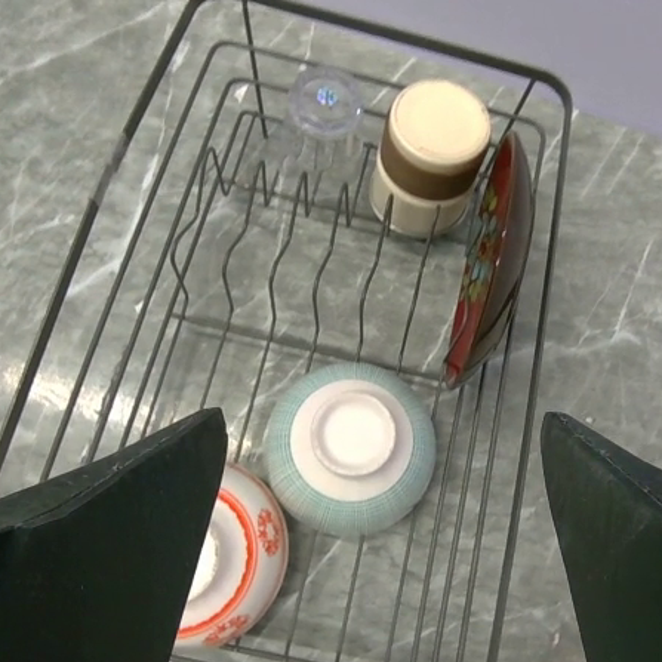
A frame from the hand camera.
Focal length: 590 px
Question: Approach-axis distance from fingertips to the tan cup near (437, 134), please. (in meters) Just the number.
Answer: 0.251

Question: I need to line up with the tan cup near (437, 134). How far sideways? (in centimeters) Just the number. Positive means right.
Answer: 2.6

